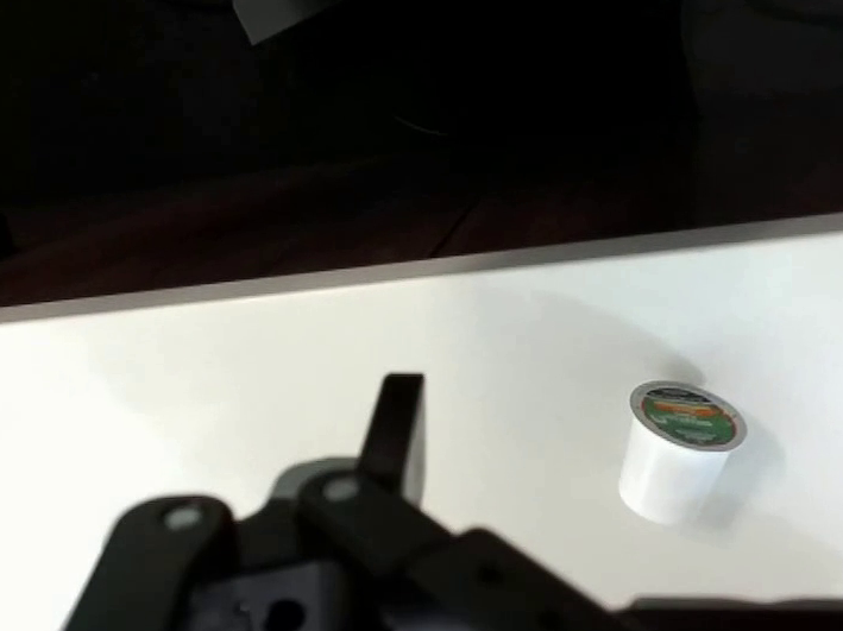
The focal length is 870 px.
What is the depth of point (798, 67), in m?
1.125
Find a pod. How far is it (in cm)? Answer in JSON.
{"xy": [678, 464], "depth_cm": 34.9}
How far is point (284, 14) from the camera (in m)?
1.124
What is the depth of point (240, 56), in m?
1.194
